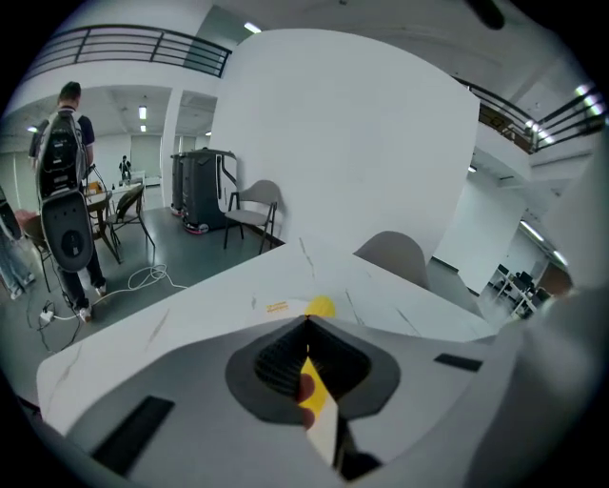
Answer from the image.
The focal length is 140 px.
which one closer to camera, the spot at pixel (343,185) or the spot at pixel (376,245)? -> spot at pixel (376,245)
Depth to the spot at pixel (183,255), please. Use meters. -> 1.25
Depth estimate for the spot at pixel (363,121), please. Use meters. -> 0.94
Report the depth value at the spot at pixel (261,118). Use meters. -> 1.47
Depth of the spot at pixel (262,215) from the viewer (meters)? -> 1.51
